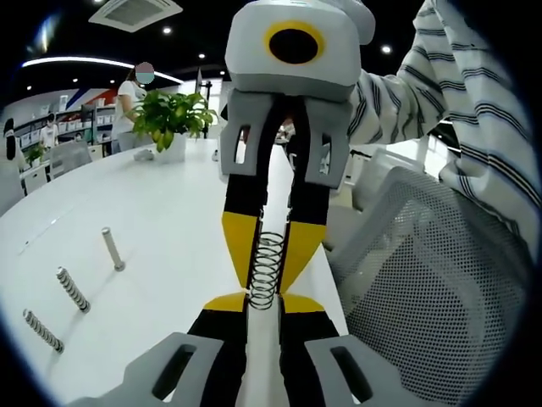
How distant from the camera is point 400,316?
119mm

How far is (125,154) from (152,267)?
1144mm

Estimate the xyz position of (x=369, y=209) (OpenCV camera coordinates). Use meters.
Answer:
(0.142, -0.002, 0.216)

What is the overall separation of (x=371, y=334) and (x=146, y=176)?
670 mm

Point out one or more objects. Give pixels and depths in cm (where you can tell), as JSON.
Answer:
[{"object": "mesh chair", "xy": [423, 281]}, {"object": "potted plant", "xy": [170, 119], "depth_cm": 54.9}]

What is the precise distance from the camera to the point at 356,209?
3.965ft

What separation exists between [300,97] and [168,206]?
1.074 ft

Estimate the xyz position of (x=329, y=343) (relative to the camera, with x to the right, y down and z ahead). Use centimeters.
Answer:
(2.4, 5.1, 5.2)

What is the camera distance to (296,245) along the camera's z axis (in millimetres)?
96

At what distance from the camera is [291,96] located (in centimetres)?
10.0

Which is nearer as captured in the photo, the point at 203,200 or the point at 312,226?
the point at 312,226

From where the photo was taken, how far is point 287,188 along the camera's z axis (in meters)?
0.509

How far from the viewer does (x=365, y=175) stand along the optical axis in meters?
1.109

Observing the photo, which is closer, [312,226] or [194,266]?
[312,226]

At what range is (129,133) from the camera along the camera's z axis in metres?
1.032

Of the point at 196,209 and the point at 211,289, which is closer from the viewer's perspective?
the point at 211,289

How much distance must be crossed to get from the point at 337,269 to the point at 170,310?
221 mm

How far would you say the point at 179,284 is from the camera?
17.1 centimetres
